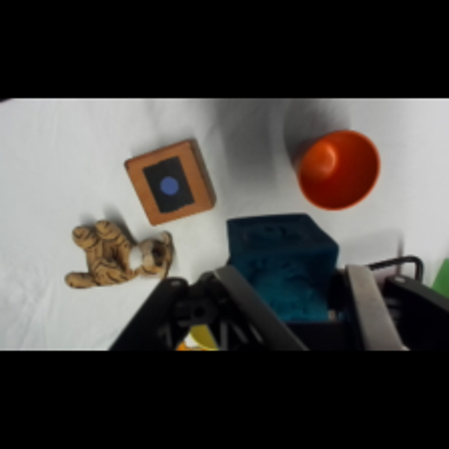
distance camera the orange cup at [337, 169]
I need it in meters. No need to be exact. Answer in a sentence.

The orange cup at [337, 169] is at a depth of 0.30 meters.

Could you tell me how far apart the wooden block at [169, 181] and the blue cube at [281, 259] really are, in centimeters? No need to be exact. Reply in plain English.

Straight-line distance, the wooden block at [169, 181] to the blue cube at [281, 259]: 21 centimeters.

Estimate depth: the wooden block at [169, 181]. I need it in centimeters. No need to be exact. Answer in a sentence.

Along the camera's viewing axis, the wooden block at [169, 181] is 29 centimeters out.

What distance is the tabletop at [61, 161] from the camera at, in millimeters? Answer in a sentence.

The camera is separated from the tabletop at [61, 161] by 326 millimeters.

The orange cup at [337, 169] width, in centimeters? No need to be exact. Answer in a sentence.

The span of the orange cup at [337, 169] from edge to edge is 9 centimeters.

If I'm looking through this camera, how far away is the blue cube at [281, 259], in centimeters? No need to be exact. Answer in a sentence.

Seen from the camera, the blue cube at [281, 259] lies at a depth of 12 centimeters.

